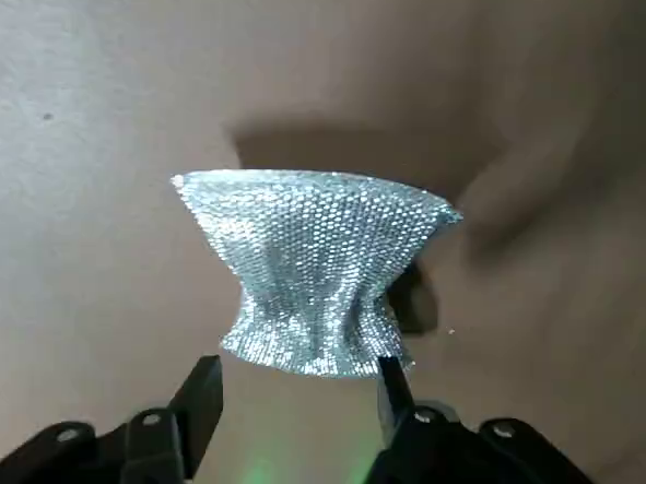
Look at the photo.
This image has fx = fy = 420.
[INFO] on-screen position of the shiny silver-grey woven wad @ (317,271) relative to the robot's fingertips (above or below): Above.
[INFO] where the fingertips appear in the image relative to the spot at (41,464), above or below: Above.
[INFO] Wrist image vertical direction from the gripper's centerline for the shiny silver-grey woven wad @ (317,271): Up.
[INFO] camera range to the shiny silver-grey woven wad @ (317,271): 147 mm.
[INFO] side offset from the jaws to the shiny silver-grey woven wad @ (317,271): Right by 6 mm.
